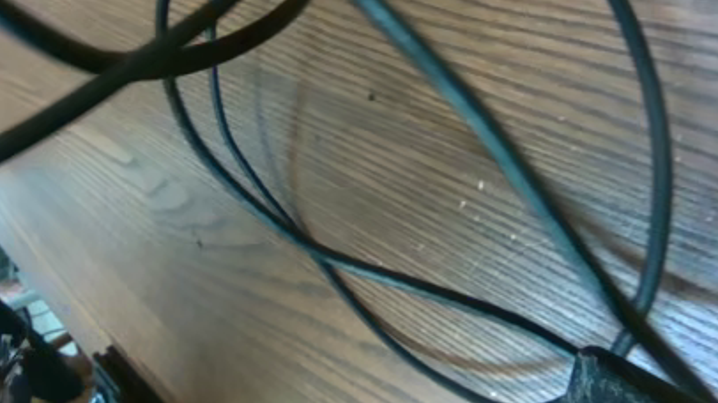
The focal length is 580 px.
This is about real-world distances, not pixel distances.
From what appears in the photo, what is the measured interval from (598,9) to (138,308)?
0.382m

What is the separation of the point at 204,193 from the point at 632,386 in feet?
0.875

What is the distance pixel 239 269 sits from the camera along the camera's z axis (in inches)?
12.49

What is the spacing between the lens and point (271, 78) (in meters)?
0.254

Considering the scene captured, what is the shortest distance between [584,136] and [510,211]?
1.39 inches

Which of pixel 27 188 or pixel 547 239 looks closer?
pixel 547 239

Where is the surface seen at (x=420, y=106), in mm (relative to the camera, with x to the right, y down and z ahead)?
(21, -34, 207)

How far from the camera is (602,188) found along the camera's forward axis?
0.572ft

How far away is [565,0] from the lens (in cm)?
16.4

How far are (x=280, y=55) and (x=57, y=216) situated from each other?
369 millimetres

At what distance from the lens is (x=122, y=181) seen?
390 millimetres

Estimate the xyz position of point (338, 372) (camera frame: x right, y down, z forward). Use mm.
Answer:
(-11, 82, 284)

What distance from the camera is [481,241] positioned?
0.207 meters

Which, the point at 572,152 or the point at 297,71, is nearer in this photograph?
the point at 572,152

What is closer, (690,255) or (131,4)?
(690,255)

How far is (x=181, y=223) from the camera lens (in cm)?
34.8

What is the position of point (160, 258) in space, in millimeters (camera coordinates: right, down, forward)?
(-136, 39, 383)

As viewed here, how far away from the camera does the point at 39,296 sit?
24.58 inches

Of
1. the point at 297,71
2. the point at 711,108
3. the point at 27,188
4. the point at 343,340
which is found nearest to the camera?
the point at 711,108

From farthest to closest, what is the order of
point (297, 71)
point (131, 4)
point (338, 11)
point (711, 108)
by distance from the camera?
point (131, 4) > point (297, 71) > point (338, 11) > point (711, 108)

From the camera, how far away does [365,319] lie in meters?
0.258

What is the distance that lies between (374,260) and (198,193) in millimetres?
130

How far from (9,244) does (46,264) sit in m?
0.139
